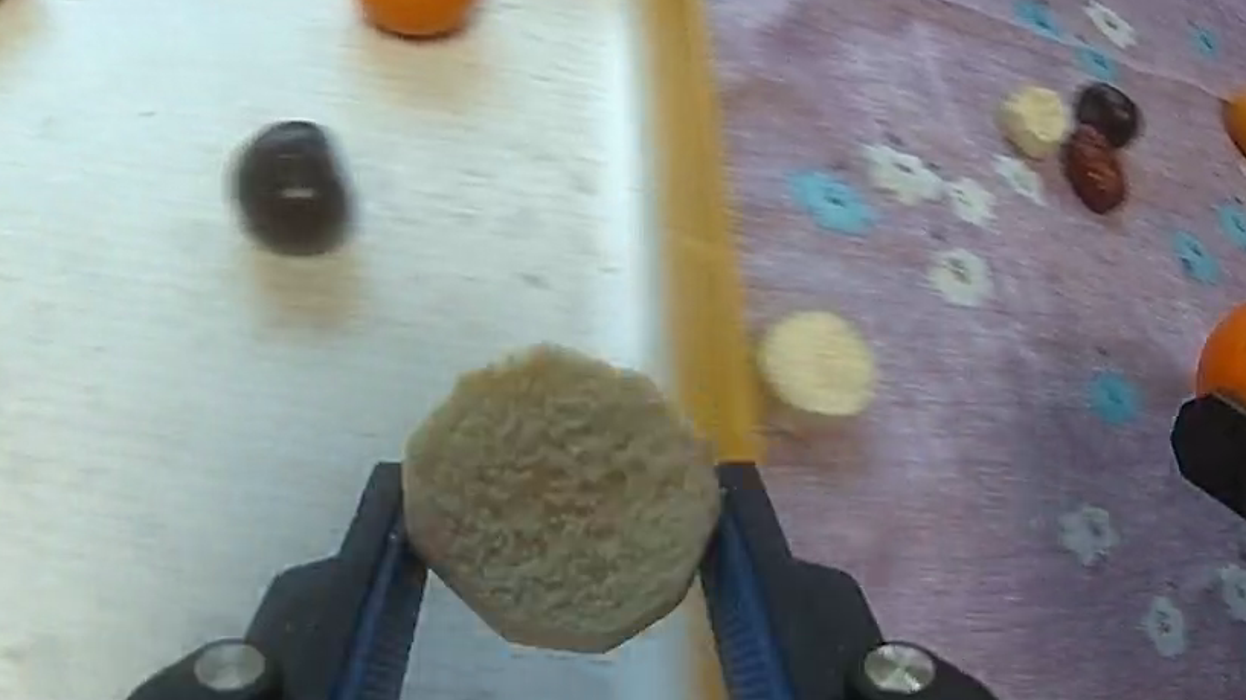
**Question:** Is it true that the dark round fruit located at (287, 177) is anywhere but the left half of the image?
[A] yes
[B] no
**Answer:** [B] no

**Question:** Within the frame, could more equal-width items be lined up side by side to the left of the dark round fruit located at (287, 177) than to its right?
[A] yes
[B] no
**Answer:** [B] no

